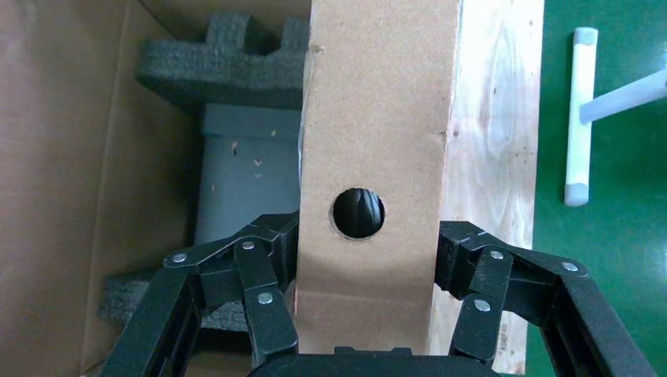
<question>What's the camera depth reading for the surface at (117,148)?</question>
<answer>35.8 centimeters</answer>
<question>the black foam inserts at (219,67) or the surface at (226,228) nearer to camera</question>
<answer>the black foam inserts at (219,67)</answer>
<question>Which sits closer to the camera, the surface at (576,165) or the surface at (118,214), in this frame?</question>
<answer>the surface at (118,214)</answer>
